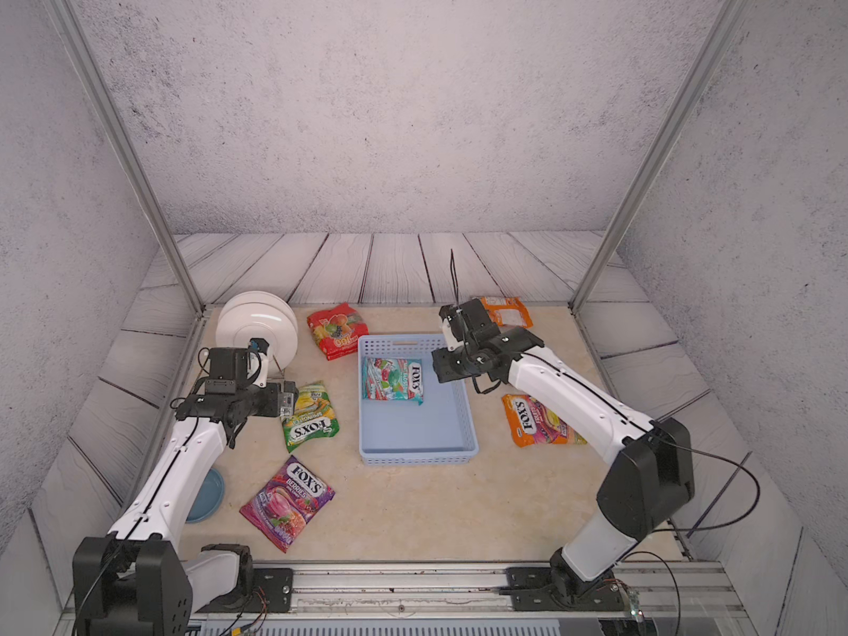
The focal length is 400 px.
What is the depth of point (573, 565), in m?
0.635
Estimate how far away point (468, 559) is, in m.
0.782
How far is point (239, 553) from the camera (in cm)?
65.1
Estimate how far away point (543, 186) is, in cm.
97.6
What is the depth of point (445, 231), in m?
1.068
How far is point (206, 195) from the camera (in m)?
0.996
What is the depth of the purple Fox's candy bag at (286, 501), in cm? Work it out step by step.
Real span ≈ 12.5 cm
Opposite edges: (263, 482), (308, 520)
Span in the image = √((308 − 263)² + (520 − 482)²) = 59 px
Distance = focal length × real span ÷ span in the image = 400 × 12.5 ÷ 59 = 84.7 cm
